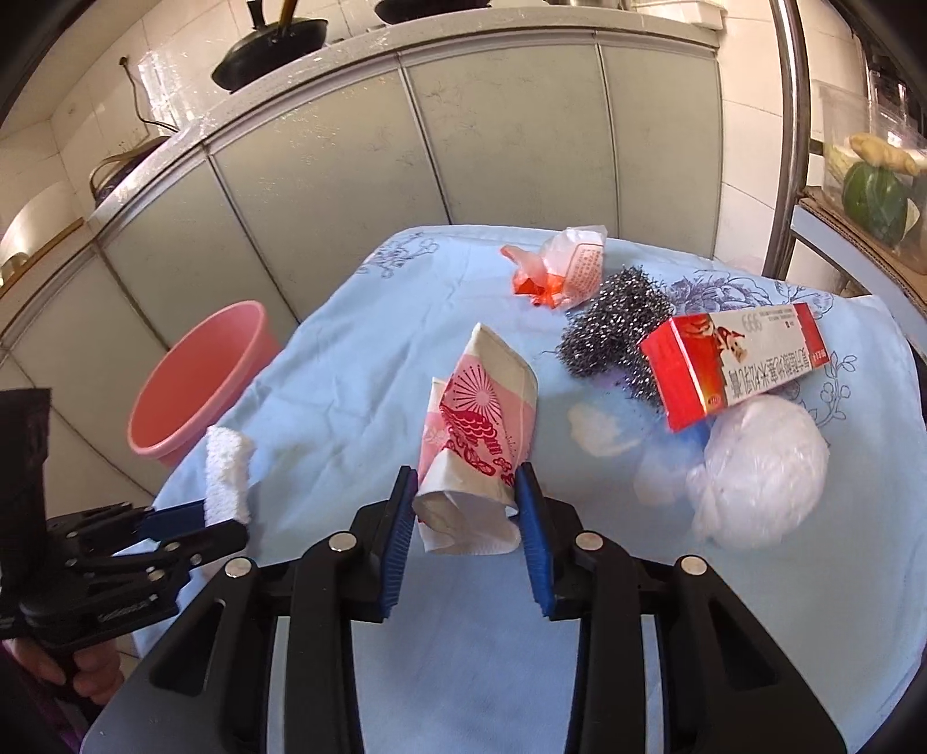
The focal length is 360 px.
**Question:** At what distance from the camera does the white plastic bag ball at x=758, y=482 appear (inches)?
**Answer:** 3.5 in

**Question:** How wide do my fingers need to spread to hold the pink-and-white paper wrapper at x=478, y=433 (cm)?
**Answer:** 4.1 cm

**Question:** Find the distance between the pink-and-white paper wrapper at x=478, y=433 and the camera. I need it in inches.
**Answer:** 5.0 in

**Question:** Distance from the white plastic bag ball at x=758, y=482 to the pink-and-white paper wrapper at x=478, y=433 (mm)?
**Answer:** 105 mm

